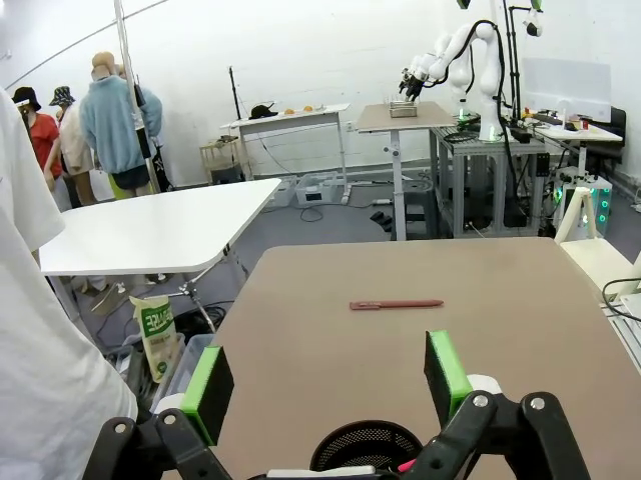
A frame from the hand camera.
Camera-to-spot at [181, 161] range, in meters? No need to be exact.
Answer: 4.3
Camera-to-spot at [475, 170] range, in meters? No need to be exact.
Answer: 2.6
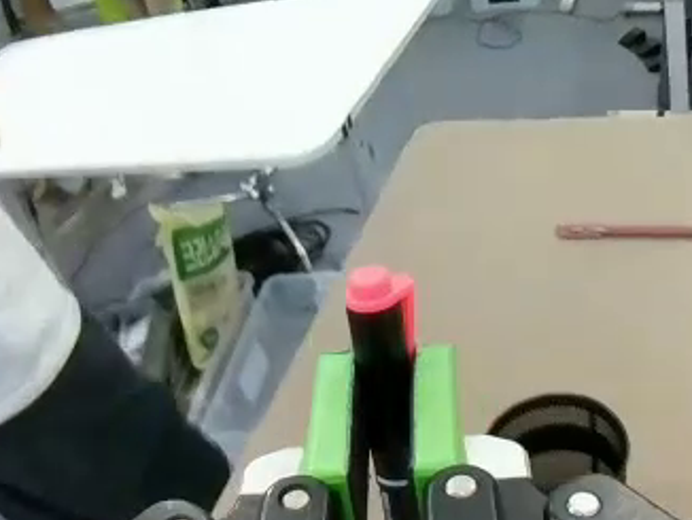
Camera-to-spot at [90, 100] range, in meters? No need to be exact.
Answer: 1.3
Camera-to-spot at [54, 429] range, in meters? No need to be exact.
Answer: 0.9
